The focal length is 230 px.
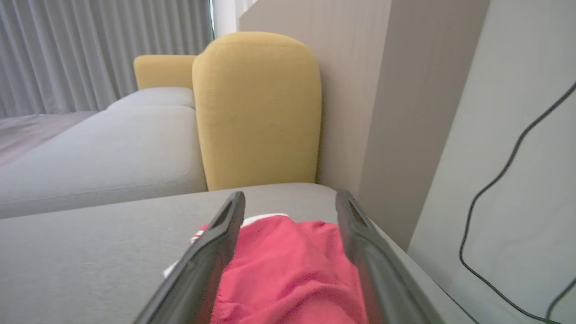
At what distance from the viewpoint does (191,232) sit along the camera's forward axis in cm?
32.7

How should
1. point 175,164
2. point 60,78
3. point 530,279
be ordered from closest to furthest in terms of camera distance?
1. point 530,279
2. point 175,164
3. point 60,78

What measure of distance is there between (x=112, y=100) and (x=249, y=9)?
290.5cm

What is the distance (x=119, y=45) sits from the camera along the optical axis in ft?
9.734

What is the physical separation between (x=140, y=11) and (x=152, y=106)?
253.3 centimetres

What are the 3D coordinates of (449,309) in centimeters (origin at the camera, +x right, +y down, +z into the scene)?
(17.8, 16.2, 23.0)

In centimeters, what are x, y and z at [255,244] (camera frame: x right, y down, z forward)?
(-3.5, 8.8, 23.2)

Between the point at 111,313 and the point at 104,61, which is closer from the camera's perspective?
the point at 111,313

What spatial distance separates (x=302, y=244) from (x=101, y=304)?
8.63 inches

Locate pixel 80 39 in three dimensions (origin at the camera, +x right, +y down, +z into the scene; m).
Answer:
(-2.597, -1.536, 2.786)

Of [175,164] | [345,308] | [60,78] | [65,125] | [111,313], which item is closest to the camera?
[345,308]

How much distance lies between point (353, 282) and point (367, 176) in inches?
12.56

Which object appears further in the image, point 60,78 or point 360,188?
point 60,78

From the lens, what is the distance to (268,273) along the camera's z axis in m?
0.190

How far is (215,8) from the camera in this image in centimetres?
277.7

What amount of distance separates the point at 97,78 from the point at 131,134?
311.7 cm

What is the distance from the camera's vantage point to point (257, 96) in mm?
516

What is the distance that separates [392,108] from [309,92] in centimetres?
19.4

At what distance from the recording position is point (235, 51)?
49.1 centimetres

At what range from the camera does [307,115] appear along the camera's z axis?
57.7cm

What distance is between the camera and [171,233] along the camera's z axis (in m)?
0.323

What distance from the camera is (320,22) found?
0.599 m

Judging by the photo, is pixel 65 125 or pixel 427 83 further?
pixel 65 125
